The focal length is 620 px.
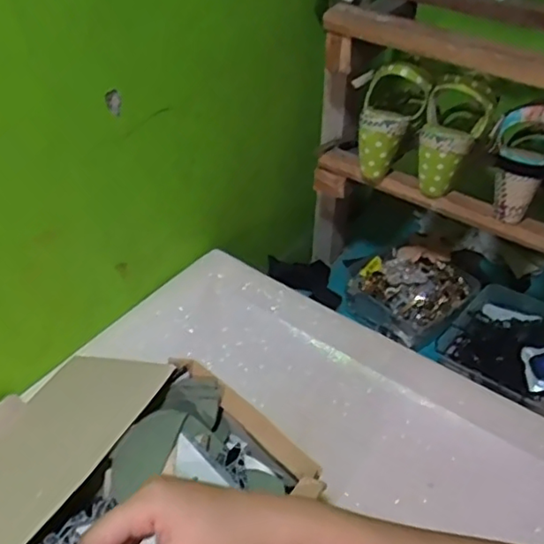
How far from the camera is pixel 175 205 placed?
0.812 m

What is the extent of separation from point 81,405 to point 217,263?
29.5 centimetres

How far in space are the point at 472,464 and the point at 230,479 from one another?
259 mm

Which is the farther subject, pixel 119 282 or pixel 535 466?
pixel 119 282

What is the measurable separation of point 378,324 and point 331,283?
4.70 inches

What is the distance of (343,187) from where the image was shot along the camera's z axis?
869 millimetres

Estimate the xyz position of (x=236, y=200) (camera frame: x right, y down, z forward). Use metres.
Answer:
(-0.054, -0.109, 0.953)

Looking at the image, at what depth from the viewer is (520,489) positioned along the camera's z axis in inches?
24.06

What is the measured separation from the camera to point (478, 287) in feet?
3.020

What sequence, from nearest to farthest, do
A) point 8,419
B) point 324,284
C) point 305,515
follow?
point 305,515 < point 8,419 < point 324,284

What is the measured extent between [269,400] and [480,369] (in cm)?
29.3

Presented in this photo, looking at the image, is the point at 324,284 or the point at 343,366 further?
the point at 324,284

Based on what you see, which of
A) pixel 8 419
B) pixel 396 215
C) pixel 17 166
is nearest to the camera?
pixel 17 166

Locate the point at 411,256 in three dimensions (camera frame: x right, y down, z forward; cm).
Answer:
(21.7, -2.4, 97.2)

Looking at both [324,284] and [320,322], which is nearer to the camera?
[320,322]

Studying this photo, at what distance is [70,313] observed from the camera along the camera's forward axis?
697mm

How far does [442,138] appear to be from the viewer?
2.405ft

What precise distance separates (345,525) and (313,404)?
334mm

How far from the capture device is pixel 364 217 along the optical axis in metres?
1.192

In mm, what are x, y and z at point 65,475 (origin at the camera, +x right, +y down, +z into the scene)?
(-177, 174, 532)

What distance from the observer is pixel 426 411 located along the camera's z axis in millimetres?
669

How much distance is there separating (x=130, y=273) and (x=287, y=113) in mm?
353

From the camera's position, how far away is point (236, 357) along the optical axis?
2.411 ft
